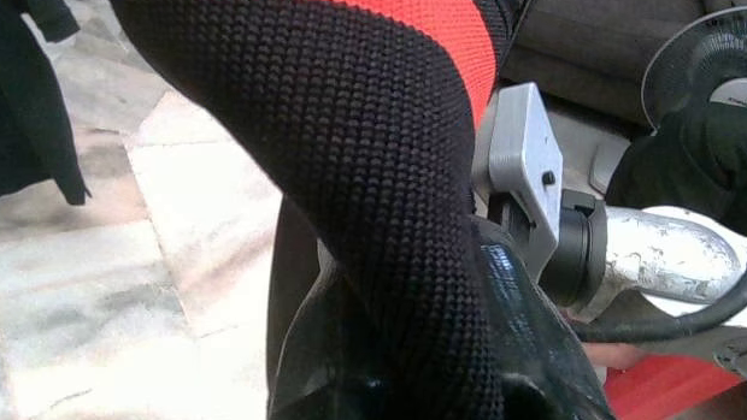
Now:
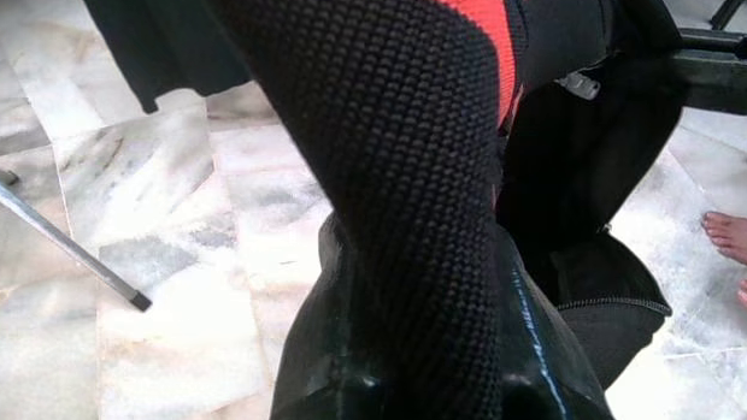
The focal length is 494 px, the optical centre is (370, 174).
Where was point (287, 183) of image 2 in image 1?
[77, 299]
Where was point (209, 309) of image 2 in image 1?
out of view
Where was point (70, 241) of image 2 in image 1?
out of view
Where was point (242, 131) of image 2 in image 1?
[20, 244]
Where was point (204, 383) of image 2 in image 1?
out of view
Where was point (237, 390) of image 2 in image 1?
out of view
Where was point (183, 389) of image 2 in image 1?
out of view
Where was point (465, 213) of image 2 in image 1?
on the gripper
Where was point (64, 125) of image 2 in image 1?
out of view
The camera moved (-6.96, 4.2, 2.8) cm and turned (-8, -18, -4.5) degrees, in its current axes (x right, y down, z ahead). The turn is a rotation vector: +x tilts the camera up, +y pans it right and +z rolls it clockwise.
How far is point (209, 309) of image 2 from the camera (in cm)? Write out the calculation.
Match in image 1: out of view, so can't triangulate
Depth by eye ≈ 87.0 cm
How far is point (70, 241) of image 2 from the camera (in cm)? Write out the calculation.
Match in image 1: out of view, so can't triangulate
Depth by eye ≈ 80.8 cm
